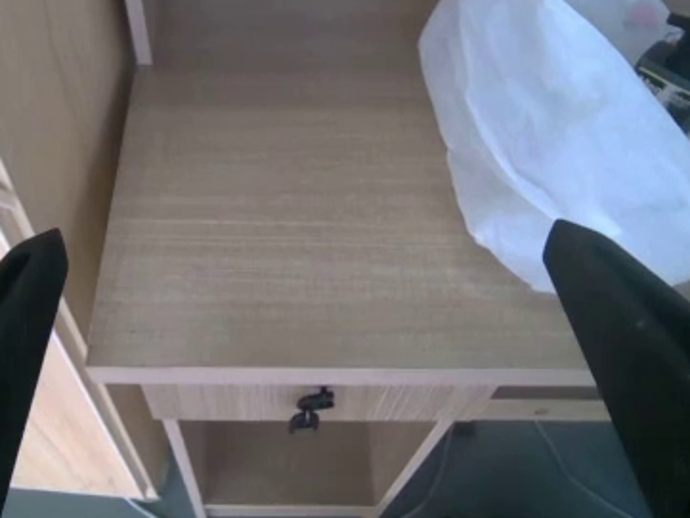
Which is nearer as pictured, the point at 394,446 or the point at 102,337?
the point at 102,337

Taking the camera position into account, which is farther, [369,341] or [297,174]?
[297,174]

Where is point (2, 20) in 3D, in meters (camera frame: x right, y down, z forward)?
(-0.192, -0.135, 0.336)

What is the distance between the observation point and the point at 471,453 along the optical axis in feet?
3.645

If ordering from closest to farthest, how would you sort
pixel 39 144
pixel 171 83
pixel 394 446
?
pixel 39 144, pixel 171 83, pixel 394 446

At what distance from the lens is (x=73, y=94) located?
0.465 m

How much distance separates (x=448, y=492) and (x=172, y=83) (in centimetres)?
80.2

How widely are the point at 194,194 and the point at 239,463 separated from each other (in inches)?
22.09

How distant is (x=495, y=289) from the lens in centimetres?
48.5

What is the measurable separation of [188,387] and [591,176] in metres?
0.316

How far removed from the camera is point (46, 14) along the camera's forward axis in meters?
0.400

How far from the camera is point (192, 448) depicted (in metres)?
0.702

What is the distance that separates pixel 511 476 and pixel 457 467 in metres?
0.087

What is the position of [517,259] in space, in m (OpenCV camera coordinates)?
(0.115, 0.001, 0.466)

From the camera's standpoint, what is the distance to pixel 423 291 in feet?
1.562

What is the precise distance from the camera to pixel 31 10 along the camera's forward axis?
375 millimetres

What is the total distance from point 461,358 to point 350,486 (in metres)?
0.567

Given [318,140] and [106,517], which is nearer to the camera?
[318,140]

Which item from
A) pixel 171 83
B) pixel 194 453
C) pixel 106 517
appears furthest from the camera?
pixel 106 517

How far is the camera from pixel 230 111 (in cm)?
55.6

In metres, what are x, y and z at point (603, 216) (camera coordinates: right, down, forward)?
(0.167, -0.027, 0.458)

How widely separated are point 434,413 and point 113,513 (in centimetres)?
65.5

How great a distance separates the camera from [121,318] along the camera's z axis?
1.414 ft
